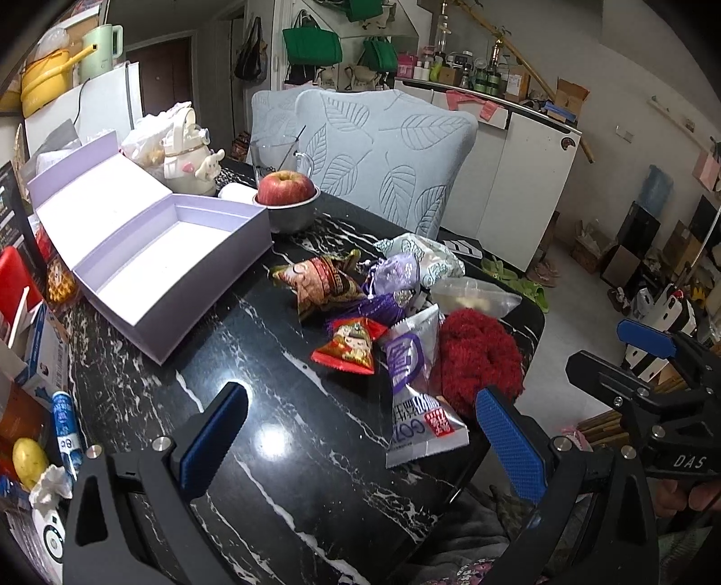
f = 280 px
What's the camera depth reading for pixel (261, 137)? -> Around 0.869 metres.
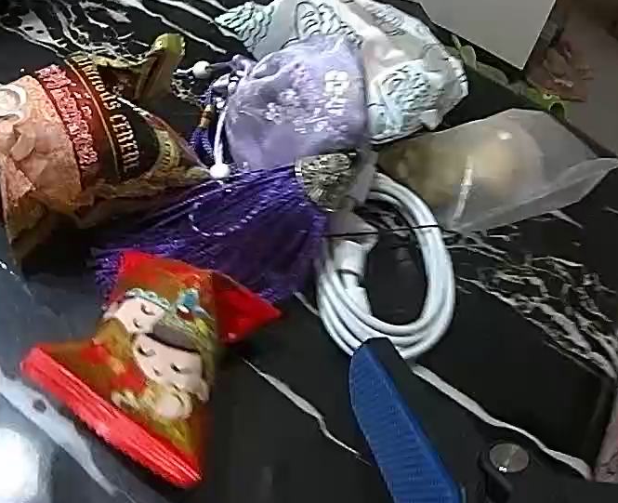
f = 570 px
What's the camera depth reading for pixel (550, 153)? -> Around 0.196 metres.
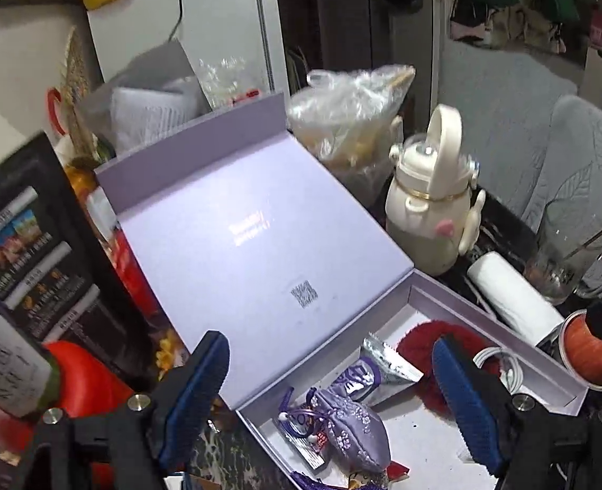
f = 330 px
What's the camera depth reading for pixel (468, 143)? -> Around 0.739 metres.
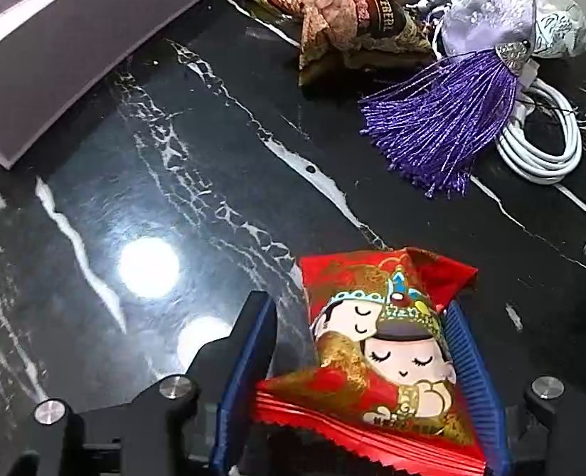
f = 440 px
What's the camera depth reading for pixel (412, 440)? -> Around 0.082 metres.
